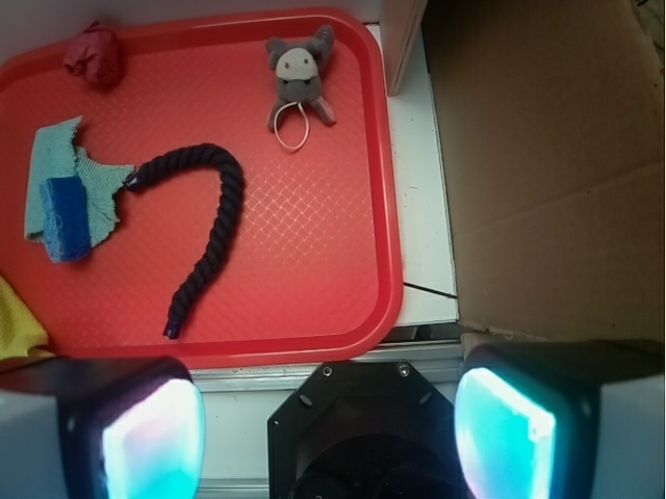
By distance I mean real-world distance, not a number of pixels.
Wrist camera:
Between pixel column 44, row 120 and pixel column 297, row 141, the distance is 24.7 centimeters.
Measured from the camera, pixel column 297, row 141 sits behind pixel column 401, row 63 by 4.2 centimeters.
In this image, the depth of pixel column 44, row 120 is roughly 30.7 centimeters.
From pixel column 242, row 200 to pixel column 427, row 279 it is 17.5 centimeters.
Measured point to point, pixel column 401, row 63 and pixel column 86, row 119 are 28.6 centimeters apart.
As far as I can tell, pixel column 427, row 279 is 29.7 centimeters from the camera.
The estimated depth of pixel column 86, row 119 from the camera is 30.6 centimeters.
